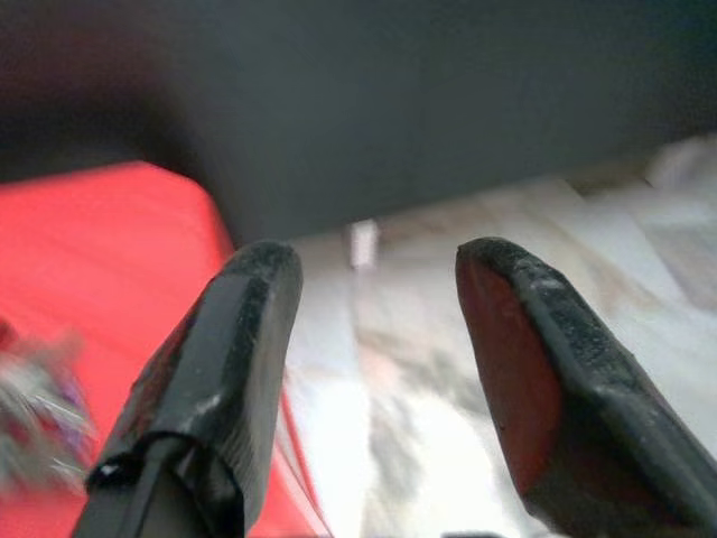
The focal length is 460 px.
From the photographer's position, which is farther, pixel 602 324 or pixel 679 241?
pixel 679 241

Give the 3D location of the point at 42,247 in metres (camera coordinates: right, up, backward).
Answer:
(-0.196, 0.012, -0.280)

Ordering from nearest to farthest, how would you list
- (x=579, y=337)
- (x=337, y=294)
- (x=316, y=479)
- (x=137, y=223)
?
(x=579, y=337) < (x=137, y=223) < (x=316, y=479) < (x=337, y=294)

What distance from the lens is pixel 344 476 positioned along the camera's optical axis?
0.625 metres

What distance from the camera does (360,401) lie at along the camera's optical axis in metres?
0.701

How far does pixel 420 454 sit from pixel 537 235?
51.4 cm

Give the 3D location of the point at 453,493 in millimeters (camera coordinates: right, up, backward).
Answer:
(126, -306, -611)

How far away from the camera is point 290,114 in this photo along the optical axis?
42.1 centimetres

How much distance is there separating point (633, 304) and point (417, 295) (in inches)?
15.51

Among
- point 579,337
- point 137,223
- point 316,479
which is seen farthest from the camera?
point 316,479

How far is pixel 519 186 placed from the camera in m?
0.625

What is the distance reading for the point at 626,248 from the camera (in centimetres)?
91.2

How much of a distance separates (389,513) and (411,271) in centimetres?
42.0

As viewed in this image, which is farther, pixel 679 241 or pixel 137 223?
pixel 679 241

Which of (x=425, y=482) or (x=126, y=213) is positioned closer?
(x=126, y=213)

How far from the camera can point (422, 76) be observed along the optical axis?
438 millimetres

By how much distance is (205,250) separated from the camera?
318 mm

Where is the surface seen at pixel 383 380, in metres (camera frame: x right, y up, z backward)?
(0.039, -0.183, -0.727)

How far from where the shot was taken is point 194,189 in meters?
0.358

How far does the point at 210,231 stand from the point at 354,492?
44.0cm

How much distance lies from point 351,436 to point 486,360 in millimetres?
624

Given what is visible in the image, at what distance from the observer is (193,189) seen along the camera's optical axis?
0.357 metres

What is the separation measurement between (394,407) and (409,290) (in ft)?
0.746
